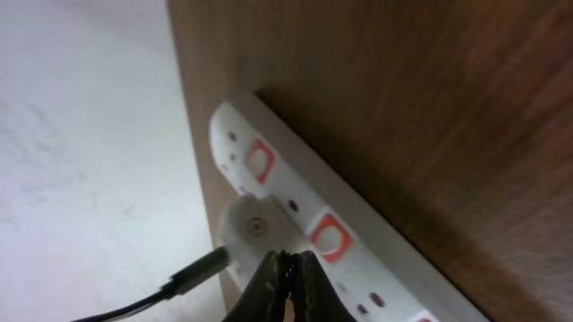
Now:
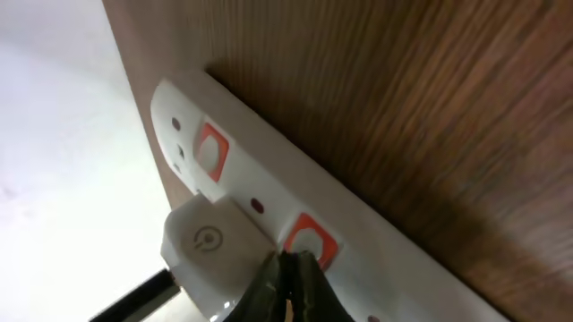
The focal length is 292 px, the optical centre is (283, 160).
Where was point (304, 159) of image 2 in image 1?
[331, 173]
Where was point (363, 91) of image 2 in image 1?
[378, 132]
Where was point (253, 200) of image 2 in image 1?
[291, 201]
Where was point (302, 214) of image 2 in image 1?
[327, 214]
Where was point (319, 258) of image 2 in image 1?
[336, 250]
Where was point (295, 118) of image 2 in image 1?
[327, 142]
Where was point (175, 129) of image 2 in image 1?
[230, 140]
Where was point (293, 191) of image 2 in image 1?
[321, 197]
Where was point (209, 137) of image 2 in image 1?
[260, 150]
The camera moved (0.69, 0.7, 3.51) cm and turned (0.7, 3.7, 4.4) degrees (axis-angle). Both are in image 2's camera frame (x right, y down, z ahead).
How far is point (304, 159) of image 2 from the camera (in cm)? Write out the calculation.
In image 1: (331, 173)
Lens distortion: small
With the camera's turn undone = (331, 173) rotated by (-0.7, -3.7, -4.4) degrees = (313, 173)
Shift in y = 173 - 159 = 14 px
Pixels from centre = 173 - 160 = 13 px
Depth = (focal length * move down - pixels from centre * move ahead) / shift = (292 * 0.7 - 13 * 3.51) / 14 = (204.4 - 45.63) / 14 = 158.77 / 14 = 11.3 cm
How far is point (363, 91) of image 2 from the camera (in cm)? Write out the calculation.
In image 1: (378, 132)
Lens distortion: small
With the camera's turn undone = (378, 132) rotated by (-0.7, -3.7, -4.4) degrees = (355, 130)
Shift in y = 130 - 91 = 39 px
Pixels from centre = 130 - 160 = -30 px
Depth = (focal length * move down - pixels from centre * move ahead) / shift = (292 * 0.7 - (-30) * 3.51) / 39 = (204.4 - (-105.3)) / 39 = 309.7 / 39 = 7.9 cm
